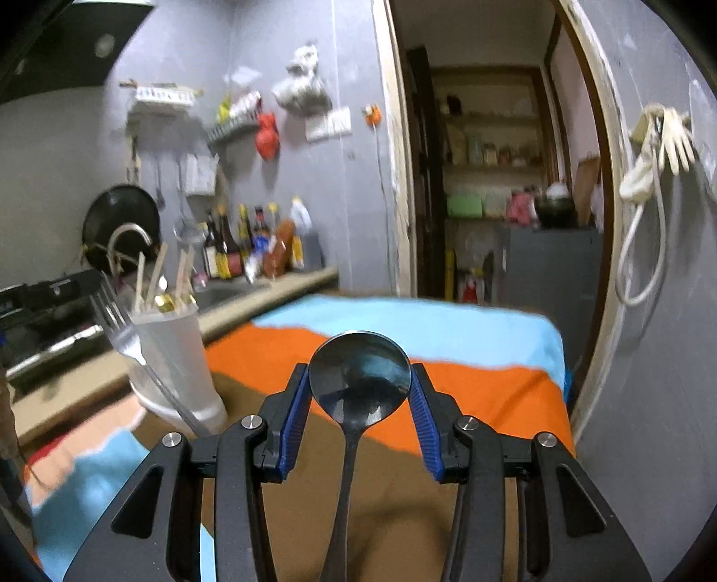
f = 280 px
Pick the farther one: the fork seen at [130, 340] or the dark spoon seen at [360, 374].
the fork

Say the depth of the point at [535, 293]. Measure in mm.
982 mm

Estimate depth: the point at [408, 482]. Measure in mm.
176 mm

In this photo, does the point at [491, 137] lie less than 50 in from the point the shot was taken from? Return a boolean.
false

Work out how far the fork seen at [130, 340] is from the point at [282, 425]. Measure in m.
0.252 m

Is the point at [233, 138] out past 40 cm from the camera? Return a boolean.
true

